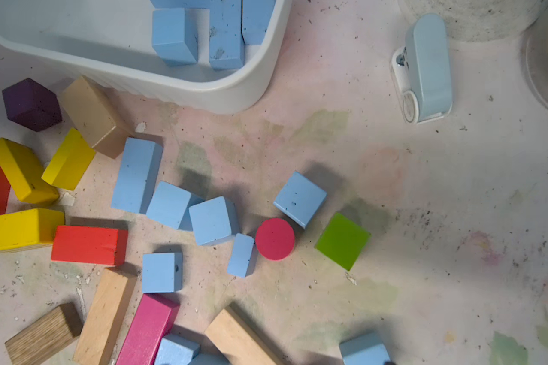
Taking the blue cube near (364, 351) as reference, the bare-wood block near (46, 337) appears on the left side in the photo.
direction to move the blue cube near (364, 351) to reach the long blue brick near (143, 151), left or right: left
